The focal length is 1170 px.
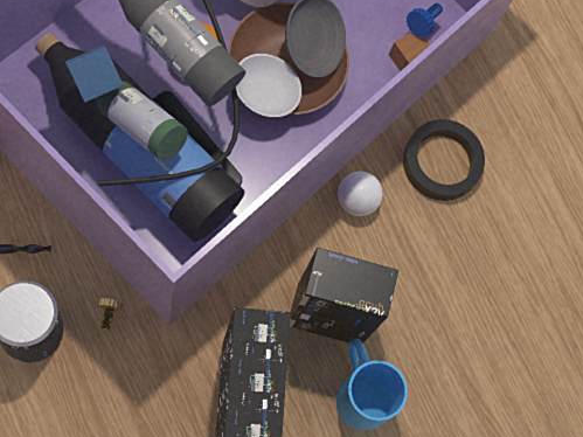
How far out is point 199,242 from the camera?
1.456 m

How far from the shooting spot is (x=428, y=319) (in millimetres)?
1466

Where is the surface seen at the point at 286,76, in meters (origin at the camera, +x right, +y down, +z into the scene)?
(-0.006, -0.182, 1.493)

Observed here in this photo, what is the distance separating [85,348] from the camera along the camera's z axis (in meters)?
1.405

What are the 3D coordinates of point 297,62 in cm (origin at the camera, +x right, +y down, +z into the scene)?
(0.7, -19.8, 147.8)

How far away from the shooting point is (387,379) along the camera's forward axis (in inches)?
55.08

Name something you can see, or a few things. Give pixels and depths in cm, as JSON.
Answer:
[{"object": "bottle", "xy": [144, 120], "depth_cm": 132.1}, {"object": "bowl", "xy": [316, 35], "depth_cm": 150.9}]

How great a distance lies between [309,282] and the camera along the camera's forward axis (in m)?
1.281

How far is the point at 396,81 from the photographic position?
51.71 inches

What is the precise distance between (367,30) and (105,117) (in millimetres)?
390

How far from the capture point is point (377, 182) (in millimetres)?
1461

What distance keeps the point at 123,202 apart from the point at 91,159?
0.225 ft

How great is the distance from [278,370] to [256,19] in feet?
1.692

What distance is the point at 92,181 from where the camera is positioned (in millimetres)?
1463
